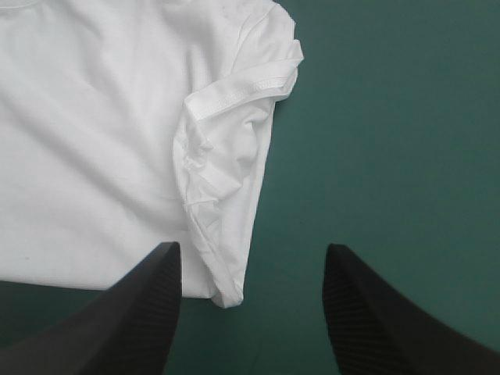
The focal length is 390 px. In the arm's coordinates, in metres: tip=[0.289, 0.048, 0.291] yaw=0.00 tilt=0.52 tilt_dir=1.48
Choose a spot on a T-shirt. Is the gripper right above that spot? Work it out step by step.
T-shirt: pixel (137, 101)
Going straight down, the gripper lands at: (235, 245)
Offset right in the image ≈ -0.088 m
Offset up in the image ≈ 0.121 m
Image right, in the arm's axes = (cos(yaw), sin(yaw)) = (cos(0.00), sin(0.00)) = (1.000, 0.000)
Image up, in the arm's axes = (-sin(yaw), cos(yaw)) = (0.000, 1.000)
Move = offset right × image right + offset up × image up = -0.088 × (1.000, 0.000) + 0.121 × (0.000, 1.000) = (-0.088, 0.121) m
New position = tip + move = (0.289, 0.048) + (-0.088, 0.121) = (0.201, 0.169) m
Length of the move = √((-0.088)² + 0.121²) = 0.150 m
Lined up (within 0.02 m)? 0.150 ≥ 0.02, so no
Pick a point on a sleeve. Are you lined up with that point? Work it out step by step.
Sleeve: pixel (219, 142)
Going straight down, the gripper lands at: (235, 245)
Offset right in the image ≈ -0.016 m
Offset up in the image ≈ 0.087 m
Image right, in the arm's axes = (cos(yaw), sin(yaw)) = (cos(0.00), sin(0.00)) = (1.000, 0.000)
Image up, in the arm's axes = (-sin(yaw), cos(yaw)) = (0.000, 1.000)
Move = offset right × image right + offset up × image up = -0.016 × (1.000, 0.000) + 0.087 × (0.000, 1.000) = (-0.016, 0.087) m
New position = tip + move = (0.289, 0.048) + (-0.016, 0.087) = (0.273, 0.135) m
Length of the move = √((-0.016)² + 0.087²) = 0.088 m
Lined up (within 0.02 m)? 0.088 ≥ 0.02, so no
